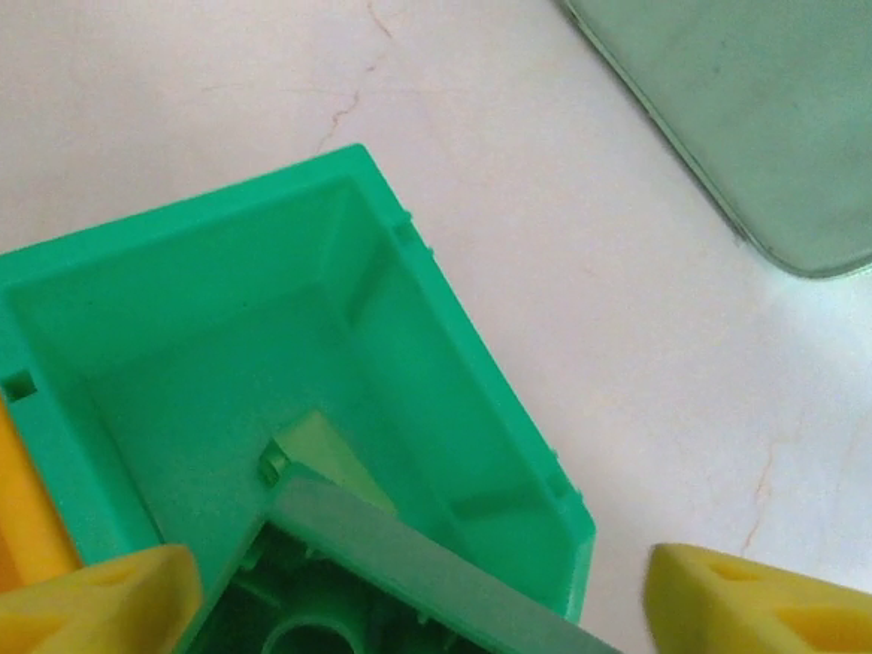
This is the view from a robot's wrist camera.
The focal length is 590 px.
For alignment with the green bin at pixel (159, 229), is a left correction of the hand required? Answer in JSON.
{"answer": true}
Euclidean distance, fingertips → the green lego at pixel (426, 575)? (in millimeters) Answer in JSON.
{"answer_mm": 18}
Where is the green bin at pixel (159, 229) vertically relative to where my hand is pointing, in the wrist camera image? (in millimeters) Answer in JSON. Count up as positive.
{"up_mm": 34}
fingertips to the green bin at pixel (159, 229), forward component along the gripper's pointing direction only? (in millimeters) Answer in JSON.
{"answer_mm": 92}
